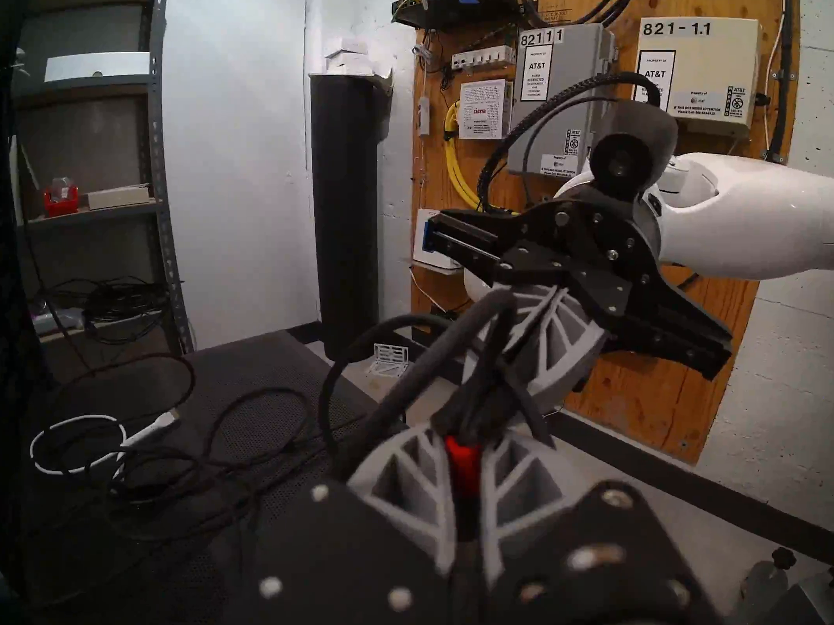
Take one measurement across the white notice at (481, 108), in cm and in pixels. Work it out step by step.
Real size ≈ 17.1 cm
Edges: (480, 139), (483, 80)
Size in the image = √((483 - 480)² + (139 - 80)²) = 59 px
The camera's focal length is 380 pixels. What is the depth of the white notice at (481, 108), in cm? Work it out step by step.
Depth = focal length · real size / size in the image = 380 · 17.1 / 59 = 110.1 cm
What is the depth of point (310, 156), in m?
1.626
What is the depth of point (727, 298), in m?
0.882
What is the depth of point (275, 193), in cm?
156.3
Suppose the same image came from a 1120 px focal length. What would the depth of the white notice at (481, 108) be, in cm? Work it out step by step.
Depth = focal length · real size / size in the image = 1120 · 17.1 / 59 = 324.6 cm
